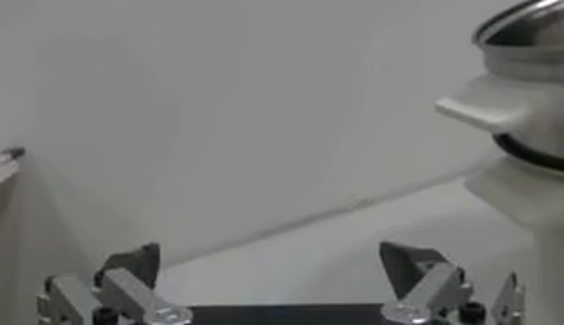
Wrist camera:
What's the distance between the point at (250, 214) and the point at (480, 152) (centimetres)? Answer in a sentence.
The distance from the point at (250, 214) to the point at (480, 152) is 30.9 centimetres.
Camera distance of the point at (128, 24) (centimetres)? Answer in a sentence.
From the lens, the point at (128, 24) is about 66.6 centimetres away.
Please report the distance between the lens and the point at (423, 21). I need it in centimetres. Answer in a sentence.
Measured from the camera, the point at (423, 21) is 67.6 centimetres away.
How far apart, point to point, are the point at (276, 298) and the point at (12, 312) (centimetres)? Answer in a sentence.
From the point at (276, 298) to the point at (12, 312) it is 43.5 centimetres.
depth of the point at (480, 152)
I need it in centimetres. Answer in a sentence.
From the viewpoint of this photo, the point at (480, 152) is 72.8 centimetres away.
